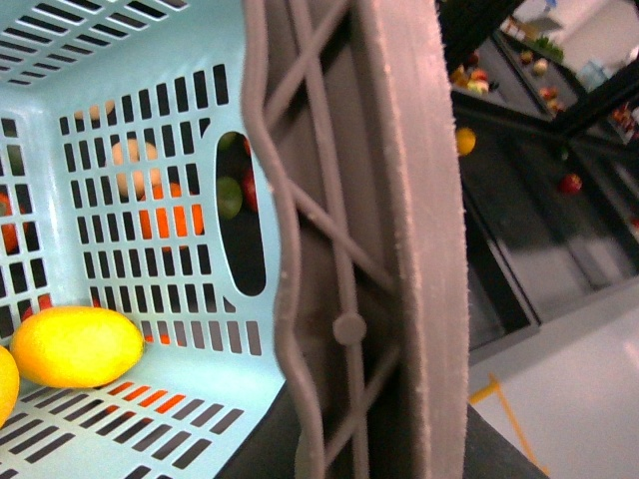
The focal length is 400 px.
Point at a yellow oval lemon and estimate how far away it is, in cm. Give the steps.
Position in the image: (76, 346)
Edge pixels: (77, 305), (77, 388)
Apparent size = 388 - 305 = 83 px
Physical size: about 5.5 cm
Distance = focal length * physical size / apparent size = 400 * 5.5 / 83 = 26.5 cm
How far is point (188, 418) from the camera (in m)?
0.243
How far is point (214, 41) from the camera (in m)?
0.232
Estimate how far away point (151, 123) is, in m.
0.260
